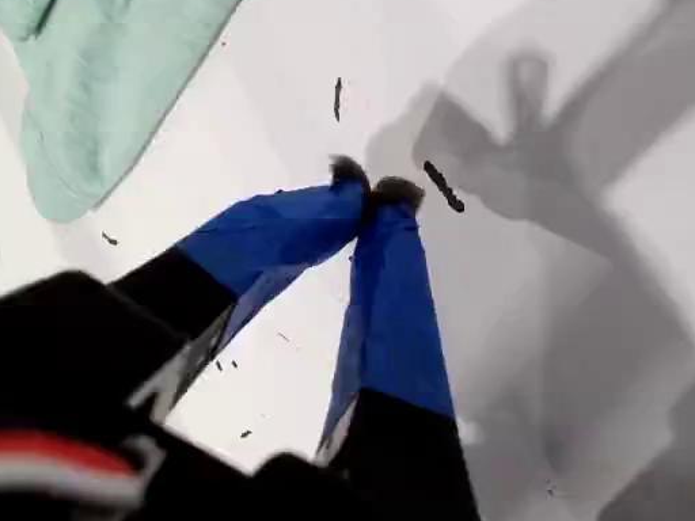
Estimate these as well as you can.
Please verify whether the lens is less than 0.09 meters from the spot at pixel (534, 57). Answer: No
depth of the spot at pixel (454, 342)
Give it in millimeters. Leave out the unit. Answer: 179
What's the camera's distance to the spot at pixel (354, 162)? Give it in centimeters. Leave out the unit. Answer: 18.6
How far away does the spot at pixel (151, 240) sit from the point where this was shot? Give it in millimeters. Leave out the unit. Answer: 258
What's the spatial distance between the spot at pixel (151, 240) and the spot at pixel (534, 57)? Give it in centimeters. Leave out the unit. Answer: 16.5
